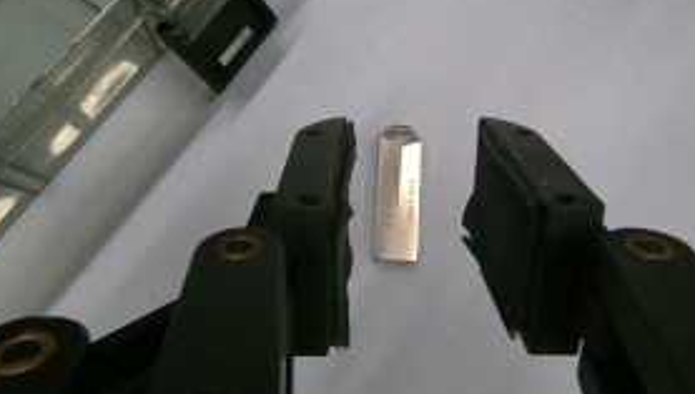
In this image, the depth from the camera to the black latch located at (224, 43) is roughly 14 cm.
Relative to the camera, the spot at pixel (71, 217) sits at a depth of 15 cm.
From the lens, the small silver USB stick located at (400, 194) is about 16 cm away.
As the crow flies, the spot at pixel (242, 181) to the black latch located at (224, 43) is 4 cm.
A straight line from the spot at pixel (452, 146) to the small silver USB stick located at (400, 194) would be 2 cm long.
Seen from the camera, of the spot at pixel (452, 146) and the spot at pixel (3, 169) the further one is the spot at pixel (452, 146).
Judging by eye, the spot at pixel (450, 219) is 16 cm from the camera.
